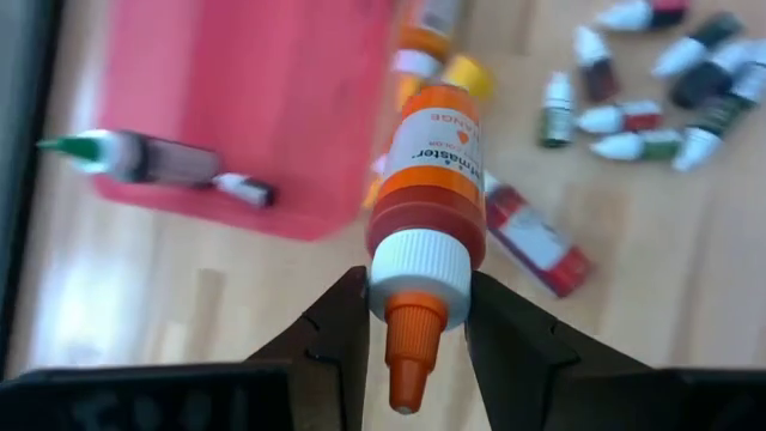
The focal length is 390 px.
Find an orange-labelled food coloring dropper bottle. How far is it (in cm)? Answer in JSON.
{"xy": [426, 229], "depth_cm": 10.0}
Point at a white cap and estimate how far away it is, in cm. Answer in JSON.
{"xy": [421, 259], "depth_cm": 9.0}
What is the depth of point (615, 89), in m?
0.246
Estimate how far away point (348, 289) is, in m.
0.089
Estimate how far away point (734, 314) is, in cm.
24.4
